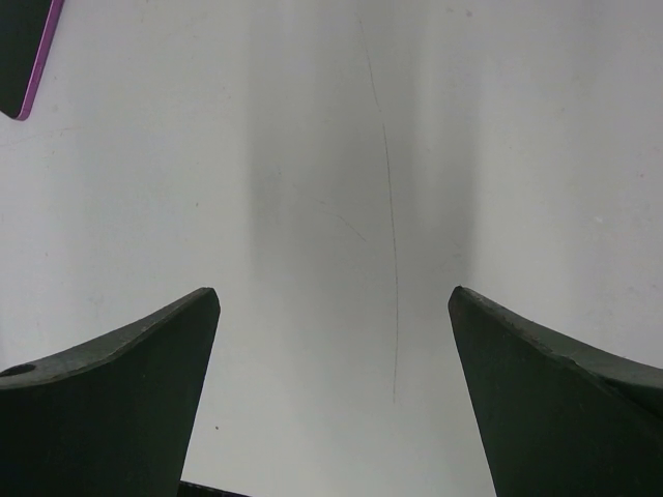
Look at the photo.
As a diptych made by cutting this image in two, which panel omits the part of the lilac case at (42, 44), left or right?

right

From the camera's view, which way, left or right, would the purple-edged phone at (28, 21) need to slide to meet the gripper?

right

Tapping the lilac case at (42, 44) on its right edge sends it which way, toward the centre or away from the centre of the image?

away from the centre

